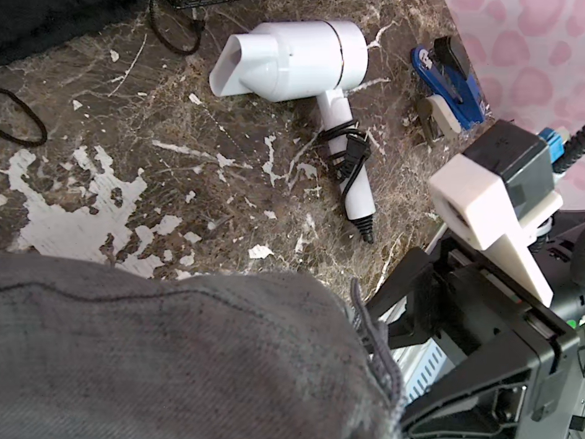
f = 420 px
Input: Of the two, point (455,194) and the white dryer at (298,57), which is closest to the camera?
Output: point (455,194)
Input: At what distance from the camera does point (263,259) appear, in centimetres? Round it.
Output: 43
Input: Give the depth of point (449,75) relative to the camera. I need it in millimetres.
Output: 588
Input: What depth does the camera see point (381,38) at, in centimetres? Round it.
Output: 57
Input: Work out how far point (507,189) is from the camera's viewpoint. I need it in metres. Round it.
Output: 0.17
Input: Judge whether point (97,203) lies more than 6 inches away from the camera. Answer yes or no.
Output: yes
